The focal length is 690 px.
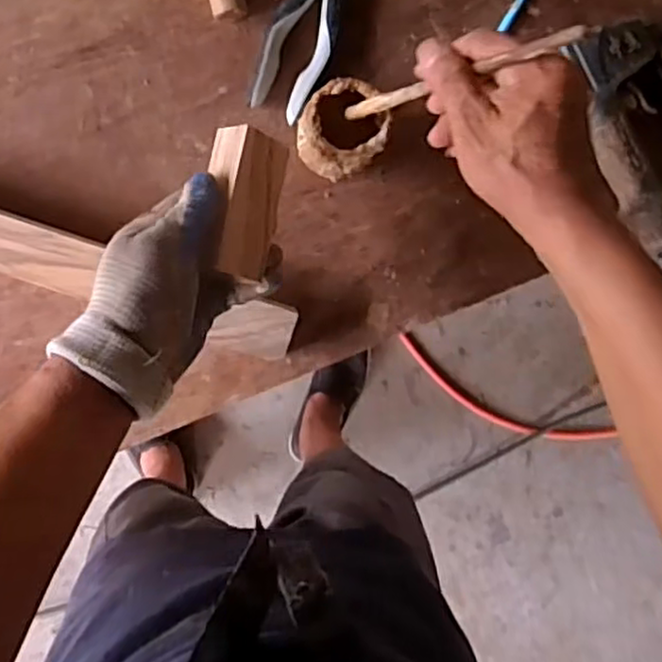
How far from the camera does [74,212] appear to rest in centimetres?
57.6

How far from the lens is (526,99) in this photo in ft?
1.20

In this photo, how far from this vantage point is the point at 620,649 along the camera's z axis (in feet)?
5.22

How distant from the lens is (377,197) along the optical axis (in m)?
0.61

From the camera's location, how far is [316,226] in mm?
606

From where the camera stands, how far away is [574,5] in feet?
2.01

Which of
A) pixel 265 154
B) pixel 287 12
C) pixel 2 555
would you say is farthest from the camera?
pixel 287 12

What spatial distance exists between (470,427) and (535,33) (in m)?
1.01

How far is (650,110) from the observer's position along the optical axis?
0.60 meters

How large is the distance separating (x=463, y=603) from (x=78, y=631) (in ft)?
3.59

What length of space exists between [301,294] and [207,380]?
10.9 centimetres

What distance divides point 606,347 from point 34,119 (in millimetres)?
487

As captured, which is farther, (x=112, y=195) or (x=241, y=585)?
(x=112, y=195)

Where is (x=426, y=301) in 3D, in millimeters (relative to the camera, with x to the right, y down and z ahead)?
(84, -29, 619)

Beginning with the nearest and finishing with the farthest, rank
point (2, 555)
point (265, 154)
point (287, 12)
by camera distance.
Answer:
point (2, 555)
point (265, 154)
point (287, 12)

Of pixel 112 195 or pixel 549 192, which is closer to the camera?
pixel 549 192

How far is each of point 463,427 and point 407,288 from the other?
3.096ft

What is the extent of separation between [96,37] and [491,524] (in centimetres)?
130.4

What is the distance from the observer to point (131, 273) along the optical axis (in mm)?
395

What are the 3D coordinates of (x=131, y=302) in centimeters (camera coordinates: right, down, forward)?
(-11.3, -1.8, 39.1)

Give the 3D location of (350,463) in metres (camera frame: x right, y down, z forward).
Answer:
(0.030, 0.197, 1.137)

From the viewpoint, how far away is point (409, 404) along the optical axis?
4.906ft

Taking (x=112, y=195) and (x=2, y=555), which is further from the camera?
(x=112, y=195)
